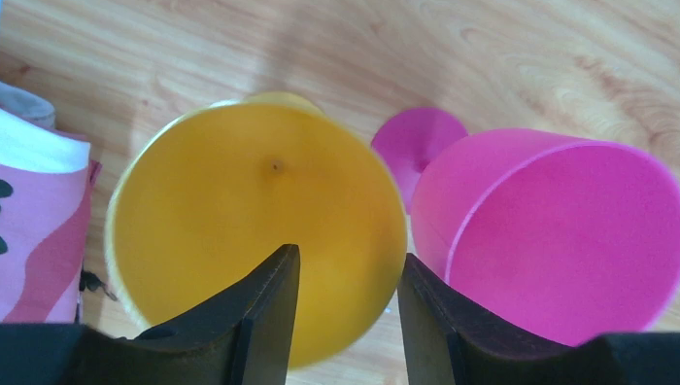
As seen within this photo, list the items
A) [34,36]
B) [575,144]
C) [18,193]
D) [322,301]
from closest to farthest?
[575,144] → [322,301] → [18,193] → [34,36]

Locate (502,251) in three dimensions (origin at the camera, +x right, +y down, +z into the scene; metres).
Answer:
(0.077, 0.028, 0.195)

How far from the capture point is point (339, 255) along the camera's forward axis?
16.1 centimetres

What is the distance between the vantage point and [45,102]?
0.788 feet

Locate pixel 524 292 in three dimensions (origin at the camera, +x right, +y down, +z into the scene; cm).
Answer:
(8.1, 4.4, 18.2)

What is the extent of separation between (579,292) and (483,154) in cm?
7.4

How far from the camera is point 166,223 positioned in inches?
5.79

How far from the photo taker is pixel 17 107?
0.237m

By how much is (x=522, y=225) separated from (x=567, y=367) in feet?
0.540

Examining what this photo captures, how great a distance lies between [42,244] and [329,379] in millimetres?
217

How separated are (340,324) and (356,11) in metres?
0.192

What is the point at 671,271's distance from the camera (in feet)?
0.451

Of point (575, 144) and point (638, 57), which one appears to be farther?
point (638, 57)

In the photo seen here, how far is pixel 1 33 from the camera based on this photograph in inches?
9.51

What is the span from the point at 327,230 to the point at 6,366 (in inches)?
5.33

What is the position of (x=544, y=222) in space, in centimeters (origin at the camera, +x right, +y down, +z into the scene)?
(9.0, 1.3, 18.2)

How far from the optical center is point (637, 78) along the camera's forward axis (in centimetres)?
28.7

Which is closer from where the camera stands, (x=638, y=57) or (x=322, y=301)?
(x=322, y=301)

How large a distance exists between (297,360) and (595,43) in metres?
0.279

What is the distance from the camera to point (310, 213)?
0.169 metres

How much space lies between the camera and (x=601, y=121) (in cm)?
29.2

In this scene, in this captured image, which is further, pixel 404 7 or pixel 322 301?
pixel 404 7

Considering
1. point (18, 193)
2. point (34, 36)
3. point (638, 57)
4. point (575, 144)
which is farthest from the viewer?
point (638, 57)
